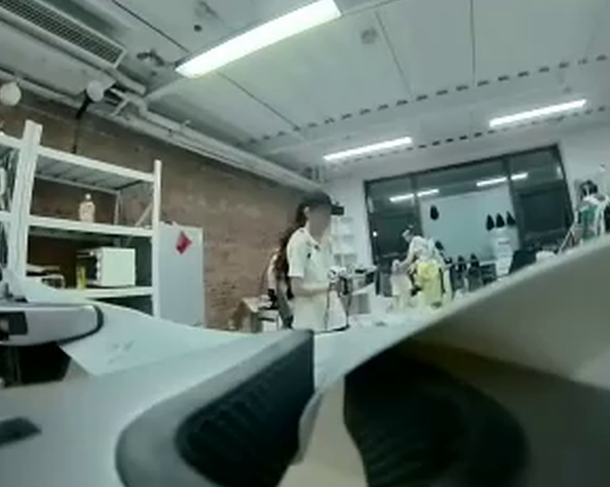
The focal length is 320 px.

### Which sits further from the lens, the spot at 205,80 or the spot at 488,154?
spot at 488,154

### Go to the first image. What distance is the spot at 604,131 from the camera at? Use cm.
327

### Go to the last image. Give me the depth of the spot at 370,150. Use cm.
421

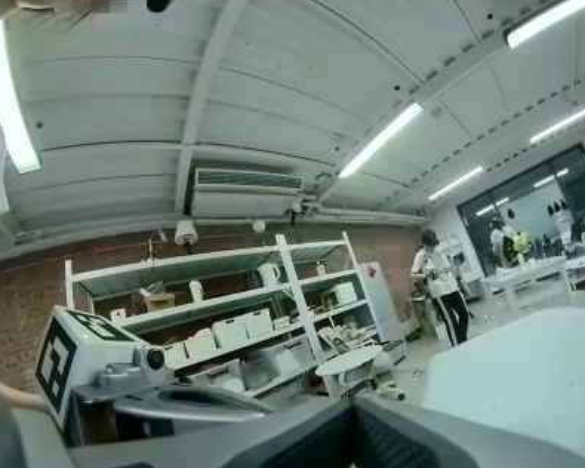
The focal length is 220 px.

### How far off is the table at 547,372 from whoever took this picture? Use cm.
20

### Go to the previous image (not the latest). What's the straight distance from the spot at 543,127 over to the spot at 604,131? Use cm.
96

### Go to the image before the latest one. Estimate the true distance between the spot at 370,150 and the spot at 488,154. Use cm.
176

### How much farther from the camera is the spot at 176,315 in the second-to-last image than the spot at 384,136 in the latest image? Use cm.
36

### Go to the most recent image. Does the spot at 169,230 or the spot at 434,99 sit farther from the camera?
spot at 169,230

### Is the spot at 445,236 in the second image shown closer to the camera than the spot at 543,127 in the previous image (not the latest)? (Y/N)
N.

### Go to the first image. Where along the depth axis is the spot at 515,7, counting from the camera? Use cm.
171

